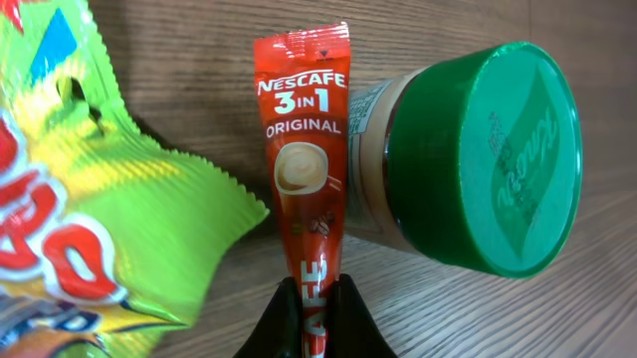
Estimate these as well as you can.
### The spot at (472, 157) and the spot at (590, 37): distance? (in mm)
345 mm.

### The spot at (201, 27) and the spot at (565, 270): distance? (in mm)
340 mm.

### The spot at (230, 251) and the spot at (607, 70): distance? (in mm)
409 mm.

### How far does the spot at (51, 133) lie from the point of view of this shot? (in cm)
9.6 cm.

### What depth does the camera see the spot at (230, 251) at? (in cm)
13.4 cm.

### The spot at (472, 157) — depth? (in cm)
7.8 cm.

